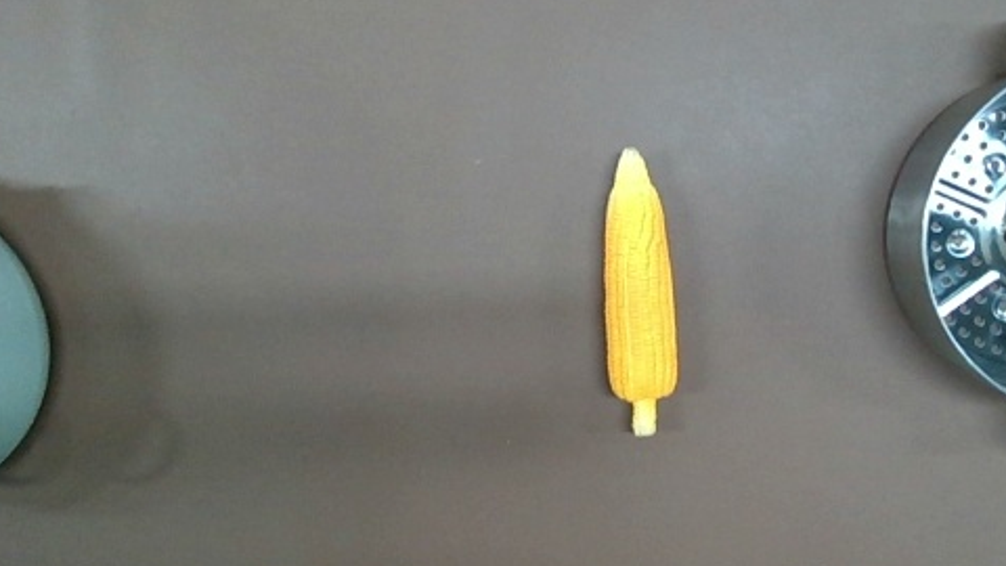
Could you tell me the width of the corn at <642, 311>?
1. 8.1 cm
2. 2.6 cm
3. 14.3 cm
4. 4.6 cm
4
